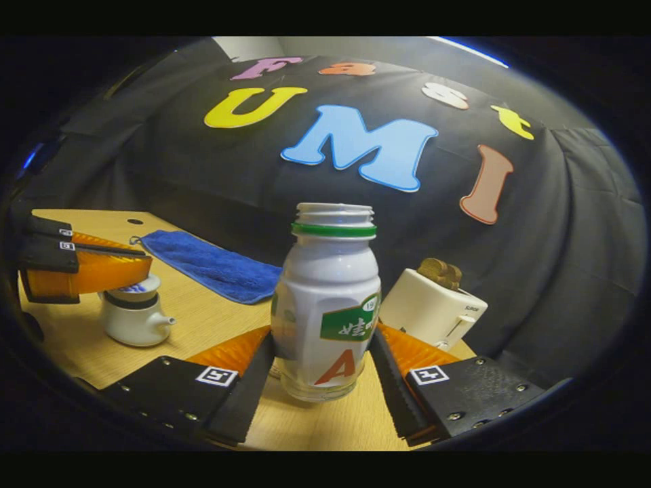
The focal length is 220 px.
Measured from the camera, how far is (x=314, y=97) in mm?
559

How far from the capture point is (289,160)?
576 mm

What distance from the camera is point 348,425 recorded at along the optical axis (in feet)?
0.402

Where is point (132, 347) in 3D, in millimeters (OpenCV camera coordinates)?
(-162, 96, 114)

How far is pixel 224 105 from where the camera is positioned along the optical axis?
0.585 meters

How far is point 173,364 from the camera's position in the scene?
2.53 inches

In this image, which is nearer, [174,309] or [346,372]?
[346,372]

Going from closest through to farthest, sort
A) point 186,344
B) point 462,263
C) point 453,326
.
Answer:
point 186,344 < point 453,326 < point 462,263

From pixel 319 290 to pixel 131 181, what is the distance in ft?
2.815

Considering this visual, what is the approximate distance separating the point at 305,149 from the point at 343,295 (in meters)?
0.575

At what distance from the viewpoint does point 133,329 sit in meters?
0.111

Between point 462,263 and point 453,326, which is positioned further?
point 462,263

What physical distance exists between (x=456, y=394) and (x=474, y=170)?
0.662 meters

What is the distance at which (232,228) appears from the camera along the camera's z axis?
617mm

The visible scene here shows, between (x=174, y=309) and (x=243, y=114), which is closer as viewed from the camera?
(x=174, y=309)

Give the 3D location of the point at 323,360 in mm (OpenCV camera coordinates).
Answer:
(1, 68, 102)

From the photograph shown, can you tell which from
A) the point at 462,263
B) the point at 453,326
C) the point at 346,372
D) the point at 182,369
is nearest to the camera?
the point at 182,369

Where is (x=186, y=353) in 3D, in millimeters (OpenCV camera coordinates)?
(-123, 110, 149)

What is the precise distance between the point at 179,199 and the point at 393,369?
30.52 inches

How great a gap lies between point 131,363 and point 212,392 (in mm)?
128

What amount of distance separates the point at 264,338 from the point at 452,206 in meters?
0.576

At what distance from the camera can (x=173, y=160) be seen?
0.583 metres

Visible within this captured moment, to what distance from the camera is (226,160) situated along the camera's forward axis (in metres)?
0.606
